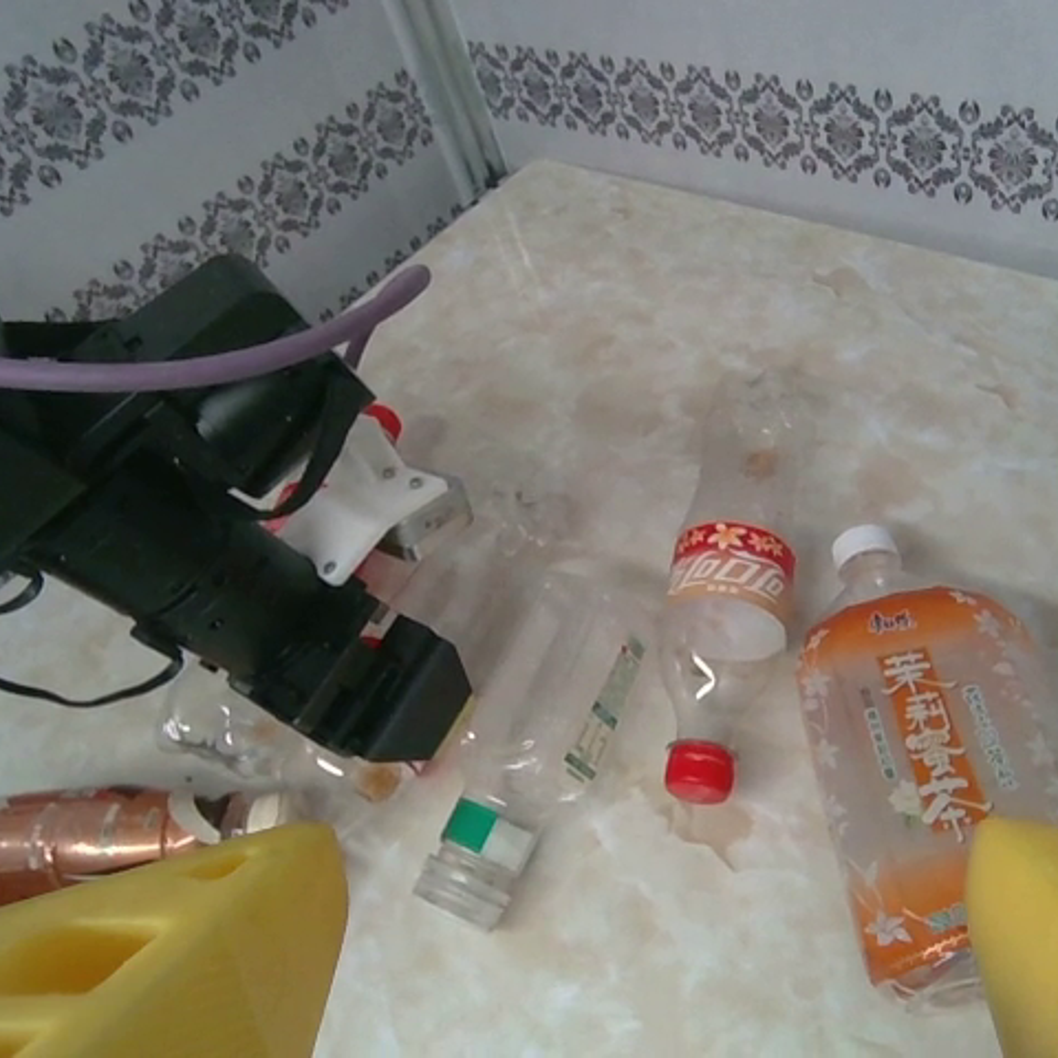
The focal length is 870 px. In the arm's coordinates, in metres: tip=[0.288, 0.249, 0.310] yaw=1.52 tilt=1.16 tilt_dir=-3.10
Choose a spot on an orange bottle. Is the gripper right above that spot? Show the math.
Orange bottle: pixel (926, 706)
Going straight down, the gripper lands: below the image
Error right in the image ≈ 0.060 m
Error up in the image ≈ 0.130 m
Image right, in the arm's axes = (cos(yaw), sin(yaw)) = (cos(1.52), sin(1.52)) = (0.051, 0.999)
Image up, in the arm's axes = (-sin(yaw), cos(yaw)) = (-0.999, 0.051)
Move = error right × image right + error up × image up = 0.060 × (0.051, 0.999) + 0.130 × (-0.999, 0.051) = (-0.127, 0.067) m
New position = tip + move = (0.288, 0.249) + (-0.127, 0.067) = (0.161, 0.316) m
Distance to move = √((-0.127)² + 0.067²) = 0.144 m
Lined up (within 0.02 m)? 0.144 ≥ 0.02, so no
